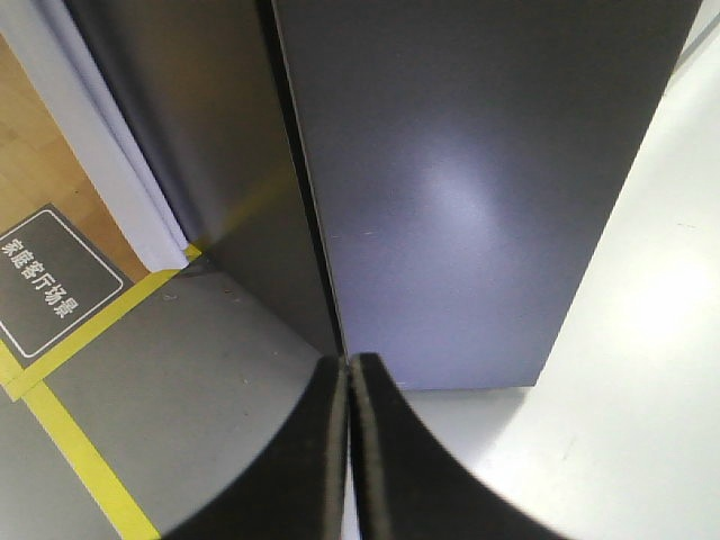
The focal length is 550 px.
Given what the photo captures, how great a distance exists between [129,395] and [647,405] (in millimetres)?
1066

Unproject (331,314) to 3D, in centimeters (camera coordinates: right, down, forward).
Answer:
(-2.4, 11.9, 97.4)

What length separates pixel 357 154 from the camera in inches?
24.70

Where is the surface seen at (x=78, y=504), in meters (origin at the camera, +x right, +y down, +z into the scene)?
(-0.526, 0.509, 1.104)

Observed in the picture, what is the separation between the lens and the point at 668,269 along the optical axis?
1.236 m

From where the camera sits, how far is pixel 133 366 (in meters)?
1.260

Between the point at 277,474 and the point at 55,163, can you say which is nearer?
the point at 277,474

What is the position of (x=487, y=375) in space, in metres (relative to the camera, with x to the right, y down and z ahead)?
(0.274, 0.246, 1.065)

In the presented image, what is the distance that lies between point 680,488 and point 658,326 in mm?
321

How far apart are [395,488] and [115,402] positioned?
1291 millimetres

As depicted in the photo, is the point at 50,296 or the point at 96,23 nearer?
the point at 96,23

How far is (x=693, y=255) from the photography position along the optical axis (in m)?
1.245

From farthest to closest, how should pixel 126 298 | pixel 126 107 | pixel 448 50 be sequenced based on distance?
pixel 126 298 > pixel 126 107 > pixel 448 50

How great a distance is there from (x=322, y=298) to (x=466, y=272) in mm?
272

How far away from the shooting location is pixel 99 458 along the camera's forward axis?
1150 millimetres

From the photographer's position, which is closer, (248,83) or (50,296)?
(248,83)

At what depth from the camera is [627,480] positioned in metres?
1.016

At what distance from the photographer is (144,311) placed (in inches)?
52.68

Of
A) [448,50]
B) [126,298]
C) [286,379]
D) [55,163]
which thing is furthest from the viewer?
[55,163]

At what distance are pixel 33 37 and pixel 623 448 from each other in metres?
1.247

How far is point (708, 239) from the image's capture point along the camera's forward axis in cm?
126.2

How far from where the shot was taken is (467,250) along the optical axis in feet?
2.445

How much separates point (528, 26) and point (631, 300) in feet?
2.999
